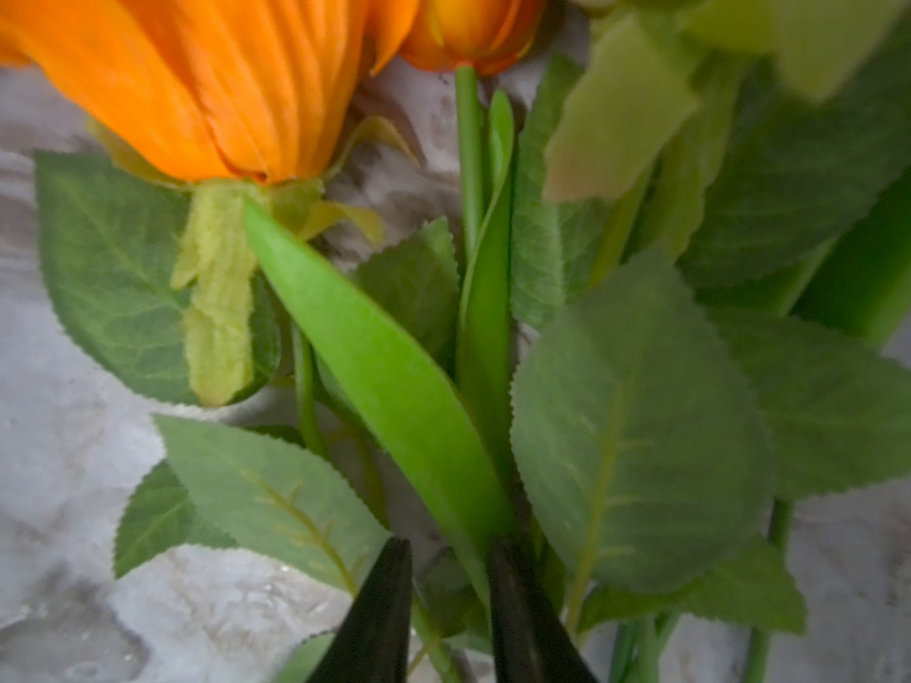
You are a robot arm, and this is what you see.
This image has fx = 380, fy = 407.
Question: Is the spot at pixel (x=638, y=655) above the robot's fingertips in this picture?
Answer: no

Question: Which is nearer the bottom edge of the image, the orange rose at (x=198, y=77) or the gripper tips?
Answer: the gripper tips

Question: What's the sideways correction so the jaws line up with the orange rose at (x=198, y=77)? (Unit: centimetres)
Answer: 3.9 centimetres left

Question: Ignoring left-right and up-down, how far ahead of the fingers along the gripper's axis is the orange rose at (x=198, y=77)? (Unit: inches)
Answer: 0.2 inches

